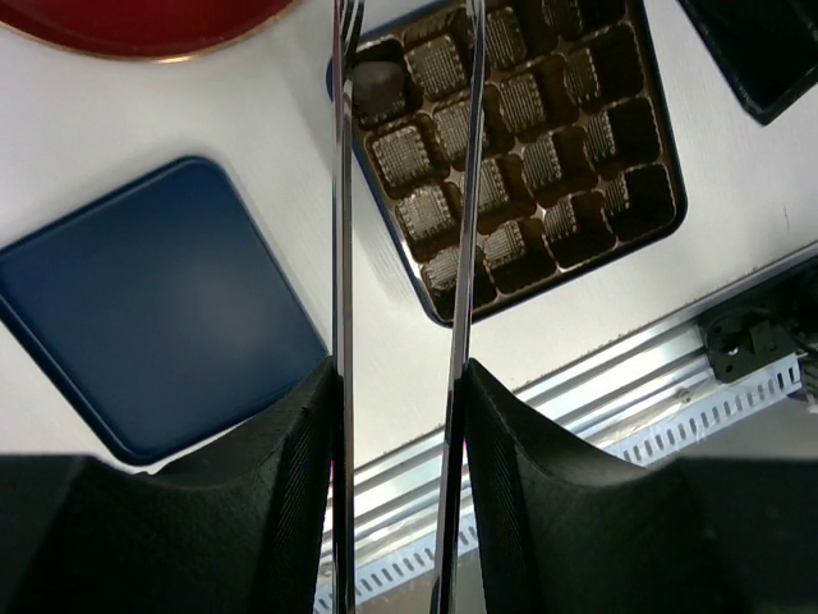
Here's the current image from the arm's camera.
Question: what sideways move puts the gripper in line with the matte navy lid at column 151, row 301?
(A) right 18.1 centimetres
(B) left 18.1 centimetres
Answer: (B)

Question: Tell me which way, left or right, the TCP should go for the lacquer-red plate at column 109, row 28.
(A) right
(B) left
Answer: (B)

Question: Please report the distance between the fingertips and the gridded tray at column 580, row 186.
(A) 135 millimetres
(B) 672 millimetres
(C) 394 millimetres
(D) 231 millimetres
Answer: (D)

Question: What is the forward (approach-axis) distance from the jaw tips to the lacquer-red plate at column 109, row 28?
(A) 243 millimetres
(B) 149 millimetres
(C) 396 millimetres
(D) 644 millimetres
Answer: (A)

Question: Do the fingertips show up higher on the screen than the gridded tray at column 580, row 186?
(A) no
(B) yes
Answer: (A)

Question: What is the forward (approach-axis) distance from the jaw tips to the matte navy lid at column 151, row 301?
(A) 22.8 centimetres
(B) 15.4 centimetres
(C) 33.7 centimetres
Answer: (B)

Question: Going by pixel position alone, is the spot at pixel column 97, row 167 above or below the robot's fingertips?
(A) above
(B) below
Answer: (A)

